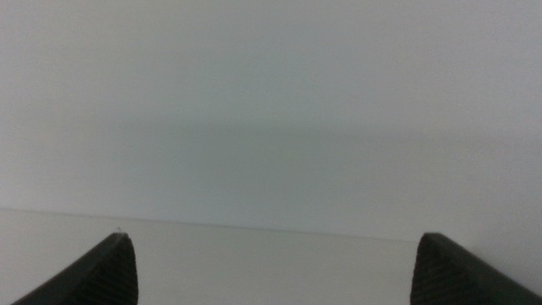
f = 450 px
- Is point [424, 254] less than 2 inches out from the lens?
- no
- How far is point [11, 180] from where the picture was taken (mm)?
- about 696 millimetres
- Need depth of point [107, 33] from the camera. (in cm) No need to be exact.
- about 57 centimetres
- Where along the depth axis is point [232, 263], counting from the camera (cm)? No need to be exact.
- about 62 centimetres
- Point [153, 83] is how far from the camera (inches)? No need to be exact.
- about 24 inches
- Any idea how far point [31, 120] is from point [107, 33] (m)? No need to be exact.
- about 0.18 metres
